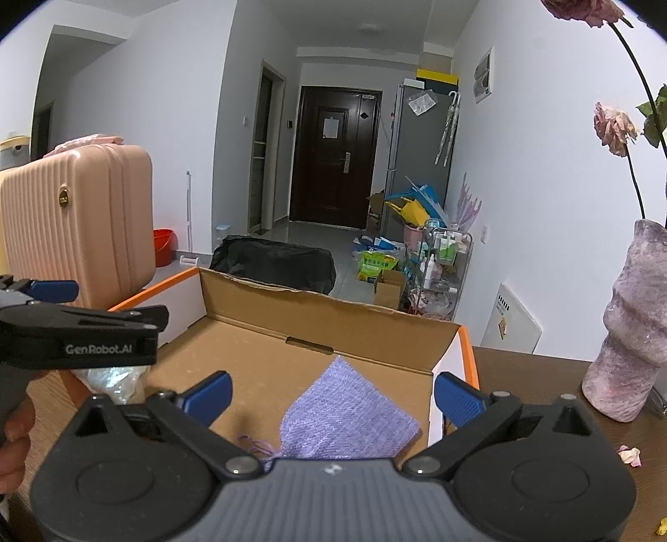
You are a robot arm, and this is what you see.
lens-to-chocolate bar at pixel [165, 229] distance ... Not in view.
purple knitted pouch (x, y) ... [350, 417]
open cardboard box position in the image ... [317, 317]
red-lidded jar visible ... No.
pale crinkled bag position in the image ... [115, 382]
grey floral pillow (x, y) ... Not found.
